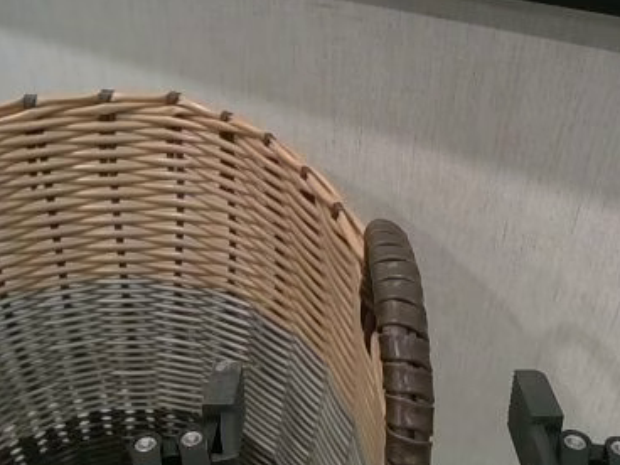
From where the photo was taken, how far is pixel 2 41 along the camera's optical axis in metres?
0.662

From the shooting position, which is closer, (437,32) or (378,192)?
(437,32)

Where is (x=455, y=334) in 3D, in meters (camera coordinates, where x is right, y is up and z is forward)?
(0.114, -0.079, 0.517)

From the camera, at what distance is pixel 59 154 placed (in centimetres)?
39.6

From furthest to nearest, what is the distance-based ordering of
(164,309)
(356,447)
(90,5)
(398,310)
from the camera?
(90,5), (164,309), (356,447), (398,310)

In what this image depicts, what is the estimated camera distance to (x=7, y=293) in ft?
1.368

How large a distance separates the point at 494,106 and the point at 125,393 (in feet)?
1.065

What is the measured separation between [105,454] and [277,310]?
0.197 metres

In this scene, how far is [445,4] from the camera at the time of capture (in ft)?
1.256

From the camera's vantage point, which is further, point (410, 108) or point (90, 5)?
point (90, 5)

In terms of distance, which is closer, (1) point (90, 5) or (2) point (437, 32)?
(2) point (437, 32)

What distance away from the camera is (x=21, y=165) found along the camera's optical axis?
0.389 meters

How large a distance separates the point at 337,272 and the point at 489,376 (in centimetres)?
24.7

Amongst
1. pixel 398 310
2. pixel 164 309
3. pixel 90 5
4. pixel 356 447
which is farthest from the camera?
pixel 90 5

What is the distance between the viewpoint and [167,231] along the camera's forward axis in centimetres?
42.6

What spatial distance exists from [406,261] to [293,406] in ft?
0.897

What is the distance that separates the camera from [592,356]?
0.454m

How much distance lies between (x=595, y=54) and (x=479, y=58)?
66 millimetres

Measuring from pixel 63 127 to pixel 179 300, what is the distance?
0.134 m

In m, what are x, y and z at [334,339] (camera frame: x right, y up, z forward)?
(0.014, -0.058, 0.364)

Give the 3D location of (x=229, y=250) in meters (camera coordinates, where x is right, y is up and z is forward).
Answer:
(-0.050, -0.011, 0.421)

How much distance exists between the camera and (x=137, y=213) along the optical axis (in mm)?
422

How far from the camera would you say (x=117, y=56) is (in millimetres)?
574
